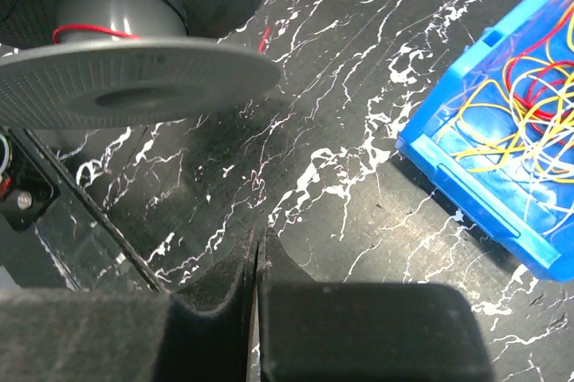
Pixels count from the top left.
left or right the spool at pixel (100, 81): left
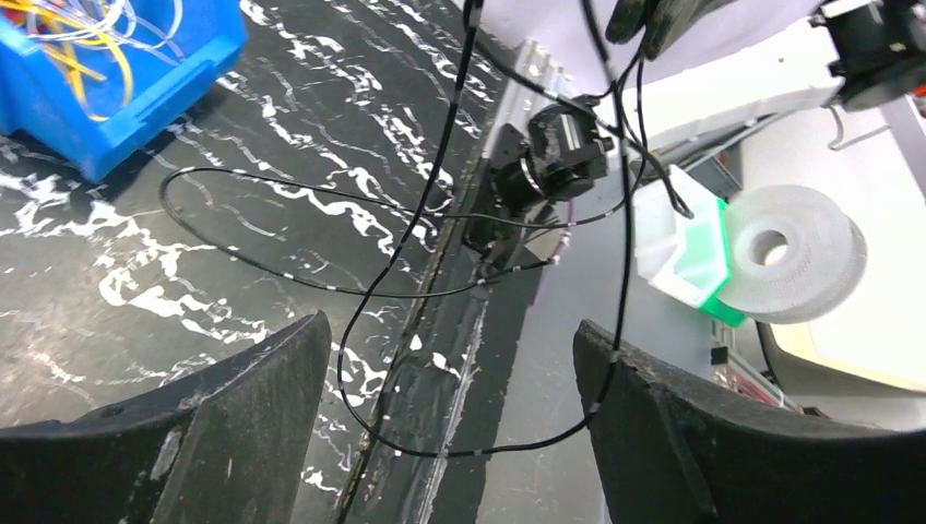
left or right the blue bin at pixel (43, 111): left
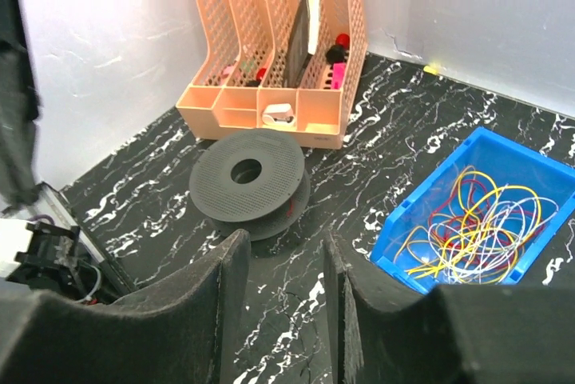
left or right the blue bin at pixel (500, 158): right
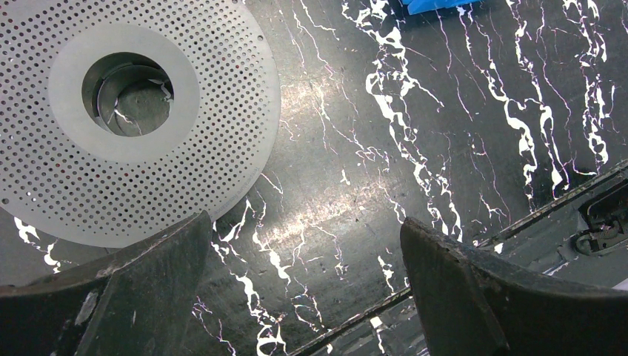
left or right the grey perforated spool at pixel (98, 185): left
